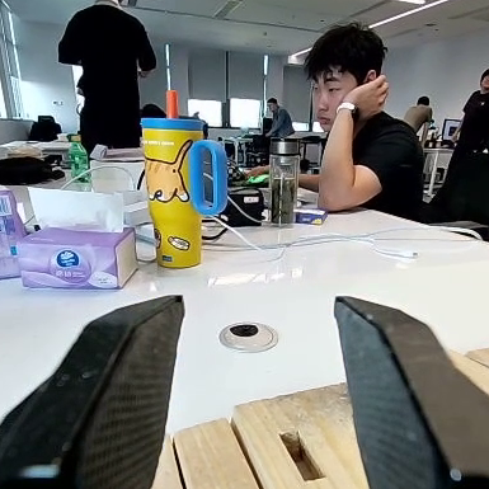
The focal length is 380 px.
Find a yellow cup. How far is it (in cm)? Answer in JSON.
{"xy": [172, 150], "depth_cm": 51.7}
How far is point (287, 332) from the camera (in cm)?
39.9
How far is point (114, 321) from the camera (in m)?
0.076
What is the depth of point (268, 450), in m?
0.218
